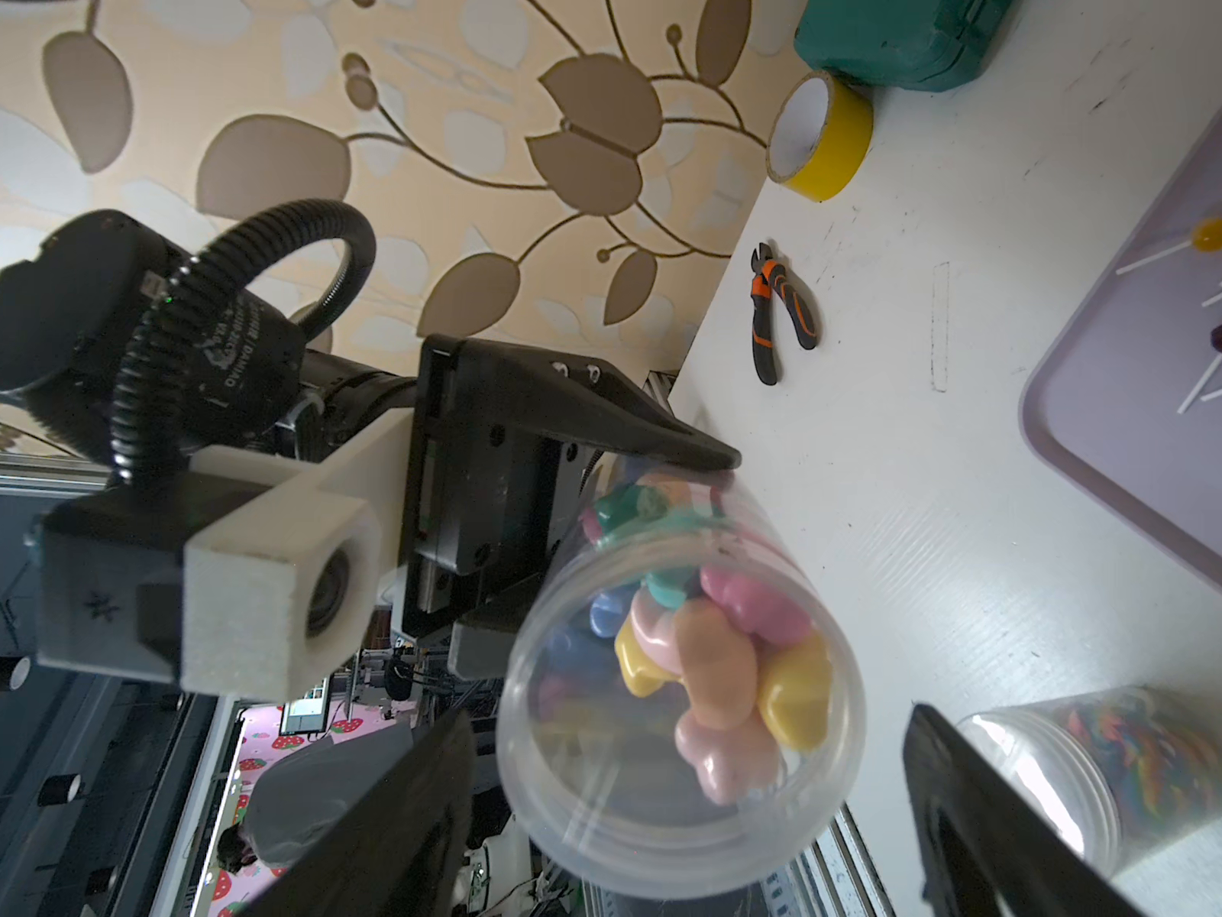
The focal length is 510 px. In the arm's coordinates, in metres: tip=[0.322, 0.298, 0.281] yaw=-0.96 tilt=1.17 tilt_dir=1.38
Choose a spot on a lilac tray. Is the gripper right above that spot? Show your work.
Lilac tray: at (1194, 475)
Spot straight below the gripper: (1194, 661)
Error right in the picture ≈ 0.016 m
Error up in the picture ≈ 0.077 m
Picture right, in the arm's axes = (cos(yaw), sin(yaw)) = (cos(-0.96), sin(-0.96)) = (0.574, -0.819)
Picture up, in the arm's axes = (-sin(yaw), cos(yaw)) = (0.819, 0.574)
Move = error right × picture right + error up × picture up = 0.016 × (0.574, -0.819) + 0.077 × (0.819, 0.574) = (0.072, 0.031) m
Goal = tip + move = (0.322, 0.298) + (0.072, 0.031) = (0.394, 0.329) m
Distance to move = √(0.072² + 0.031²) = 0.078 m
Lined up (within 0.02 m)? 0.078 ≥ 0.02, so no
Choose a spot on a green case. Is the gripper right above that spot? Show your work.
Green case: at (884, 43)
Spot straight below the gripper: (1194, 661)
Error right in the picture ≈ -0.079 m
Error up in the picture ≈ 0.384 m
Picture right, in the arm's axes = (cos(yaw), sin(yaw)) = (cos(-0.96), sin(-0.96)) = (0.574, -0.819)
Picture up, in the arm's axes = (-sin(yaw), cos(yaw)) = (0.819, 0.574)
Move = error right × picture right + error up × picture up = -0.079 × (0.574, -0.819) + 0.384 × (0.819, 0.574) = (0.269, 0.285) m
Goal = tip + move = (0.322, 0.298) + (0.269, 0.285) = (0.591, 0.583) m
Distance to move = √(0.269² + 0.285²) = 0.392 m
Lined up (within 0.02 m)? 0.392 ≥ 0.02, so no
